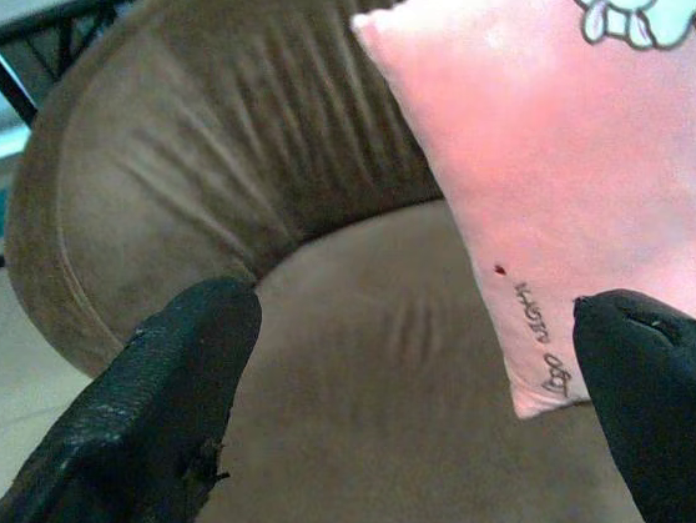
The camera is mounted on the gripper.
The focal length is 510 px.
From the lens, the spot at pixel 212,142 is about 65 centimetres away.
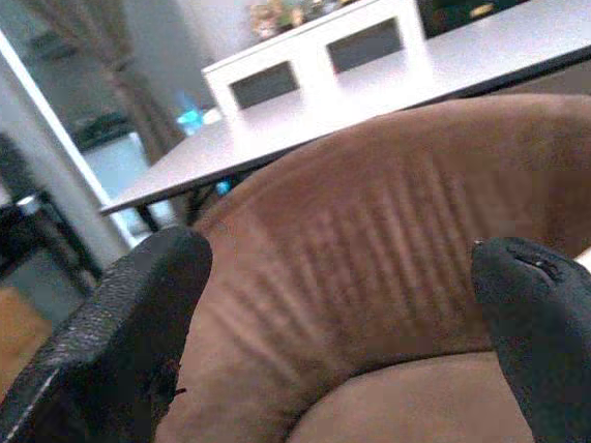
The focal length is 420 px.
From the lens, the spot at pixel 253,169 is about 85 centimetres away.
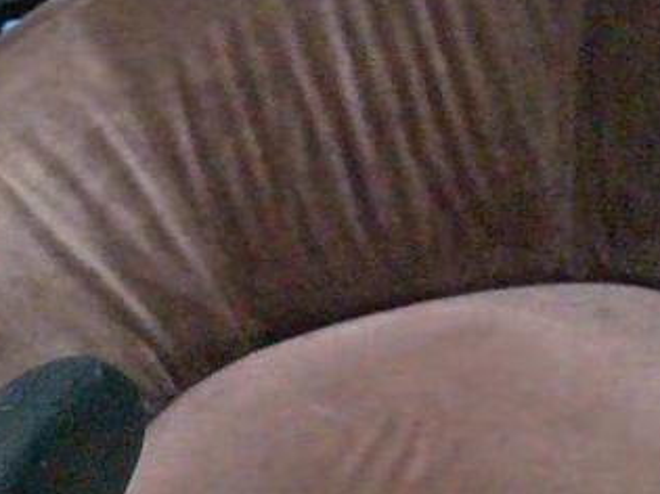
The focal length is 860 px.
From the lens, the spot at pixel 355,281 is about 78 centimetres away.
